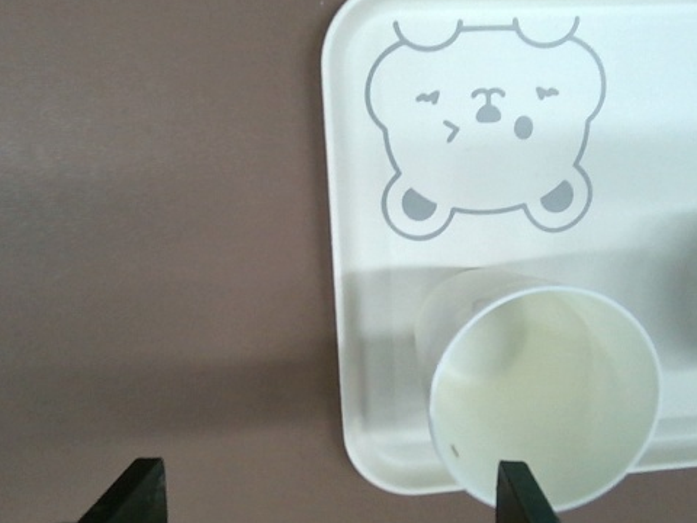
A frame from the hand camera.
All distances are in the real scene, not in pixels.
The direct distance between the point at (68,212) and the point at (282,150) works out to 9 cm.
Checking the point at (282,150) against the point at (578,494), the farther from the camera turns out to be the point at (282,150).
The vector from the point at (233,268) to the point at (315,199) has a length of 5 cm.
From the viewpoint of this photo, the point at (233,268) is 25 cm away.
In camera coordinates, the point at (315,199) has a depth of 24 cm.
Measured from the camera, the point at (227,111) is 24 cm away.
Along the camera's viewing axis, the point at (68,212) is 24 cm out.
